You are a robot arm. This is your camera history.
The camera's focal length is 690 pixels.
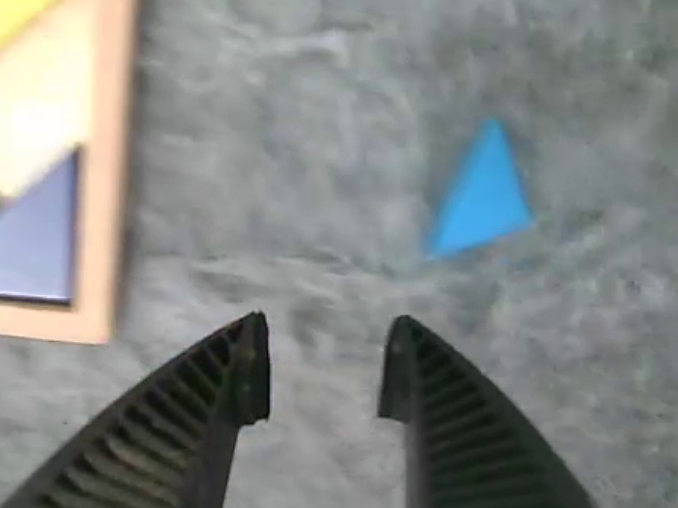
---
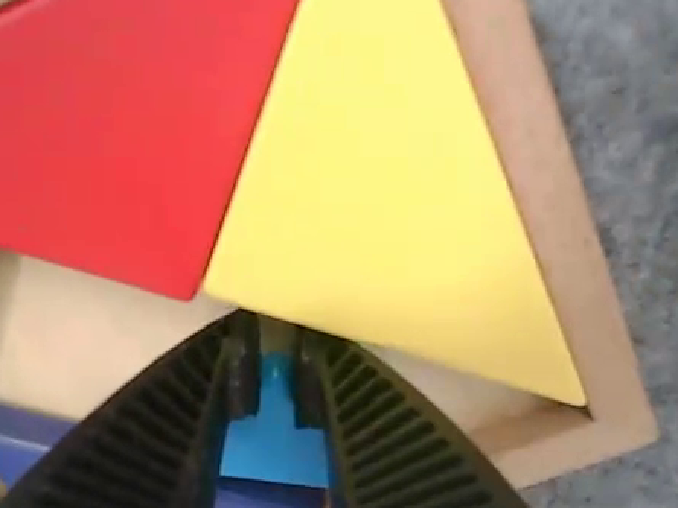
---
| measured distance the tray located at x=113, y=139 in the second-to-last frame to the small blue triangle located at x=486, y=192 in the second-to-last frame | 11 cm |
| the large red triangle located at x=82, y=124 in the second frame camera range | 11 cm |
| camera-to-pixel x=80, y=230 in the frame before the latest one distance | 21 cm |
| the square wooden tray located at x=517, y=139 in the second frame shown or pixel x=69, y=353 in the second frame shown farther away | pixel x=69, y=353 in the second frame shown |
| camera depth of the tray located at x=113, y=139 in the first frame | 20 cm |
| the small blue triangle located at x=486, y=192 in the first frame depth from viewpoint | 20 cm |
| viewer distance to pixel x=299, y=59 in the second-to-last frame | 20 cm |
